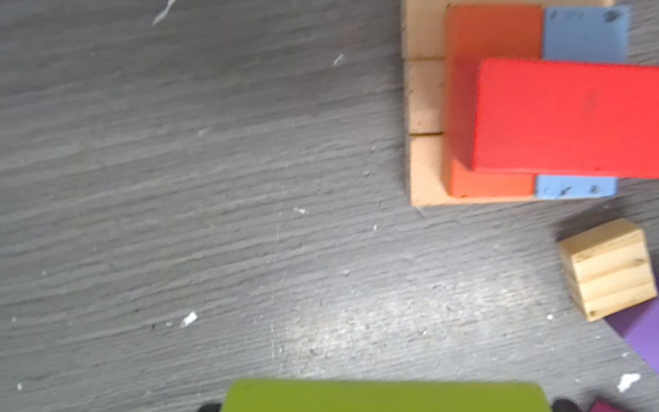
Q1. Please report the distance between the lens and the spot at 432,57. [inches] Number only.
A1. 6.5

Q2. How much distance separates the camera from the spot at 226,261? [inches] Number only.
A2. 7.9

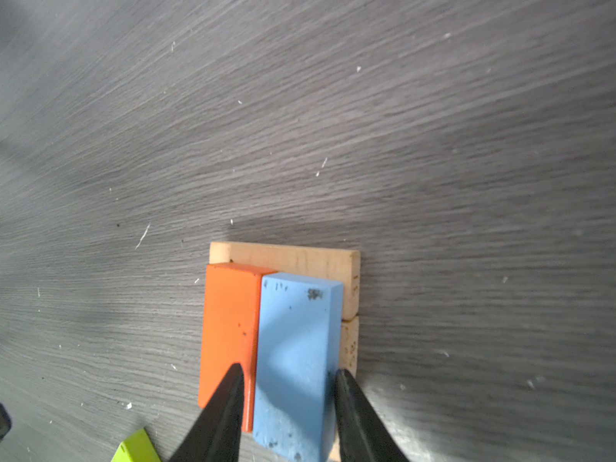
Q3. Please report the distance between the lens and the spot at 537,35. [inches] Number only.
A3. 3.6

Q4. How much distance separates the camera from the spot at 122,174? [inches] Number only.
A4. 7.4

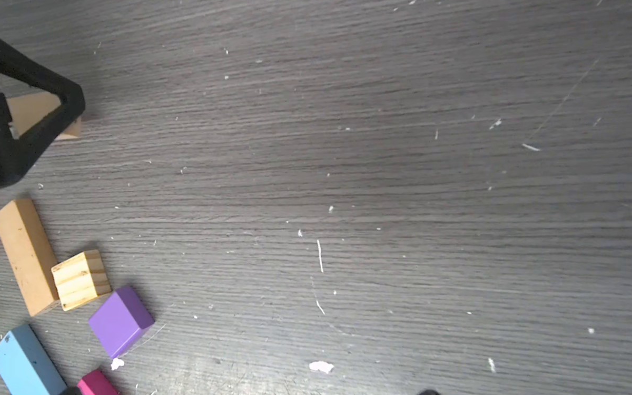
Q5. Please report the distance between the lens and the spot at 563,139. [inches] Number only.
A5. 7.2

Q6. How much distance separates the camera from the spot at 319,169? [inches] Number only.
A6. 7.8

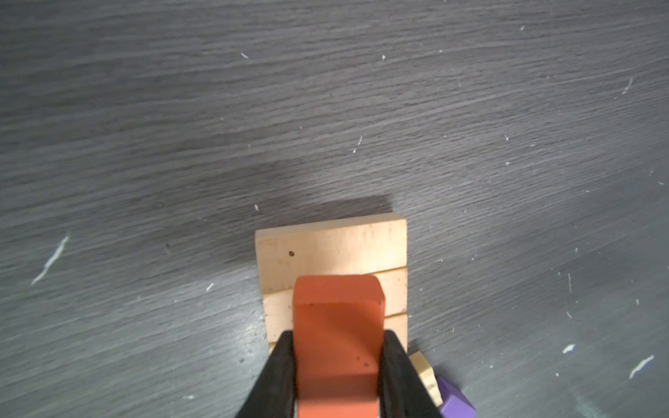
Q7. Please report the distance between the lens and the spot at 440,112. [inches] Number only.
A7. 5.5

Q8. How much distance separates the camera from the spot at 599,378? [inches] Number only.
A8. 8.9

